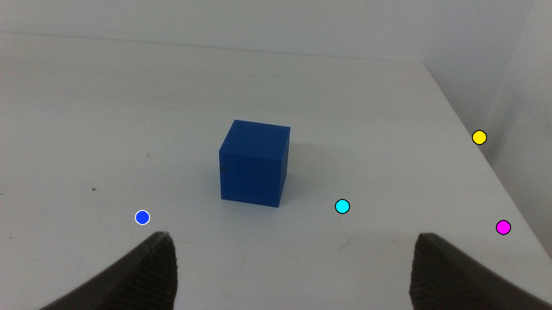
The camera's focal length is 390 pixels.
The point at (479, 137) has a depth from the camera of 673 millimetres.
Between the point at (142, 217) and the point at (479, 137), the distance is 593 millimetres.
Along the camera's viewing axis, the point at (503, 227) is 315 millimetres out.
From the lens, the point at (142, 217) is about 307 millimetres away.
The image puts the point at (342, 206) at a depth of 329 millimetres.
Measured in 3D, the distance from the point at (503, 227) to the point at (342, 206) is 128 millimetres.
